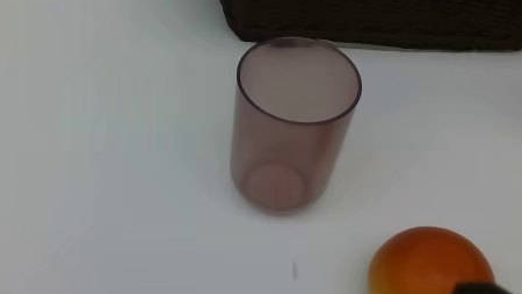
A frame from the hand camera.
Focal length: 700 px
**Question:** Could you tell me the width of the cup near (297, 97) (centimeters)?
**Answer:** My estimate is 6.3 cm.

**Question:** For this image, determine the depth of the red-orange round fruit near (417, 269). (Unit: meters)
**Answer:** Somewhere near 0.388 m.

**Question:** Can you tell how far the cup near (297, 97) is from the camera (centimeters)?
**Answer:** The depth is 44.0 cm.

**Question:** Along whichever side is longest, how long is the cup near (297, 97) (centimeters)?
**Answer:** About 10.7 cm, I think.

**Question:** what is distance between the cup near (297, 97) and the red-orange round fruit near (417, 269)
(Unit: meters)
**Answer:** roughly 0.124 m

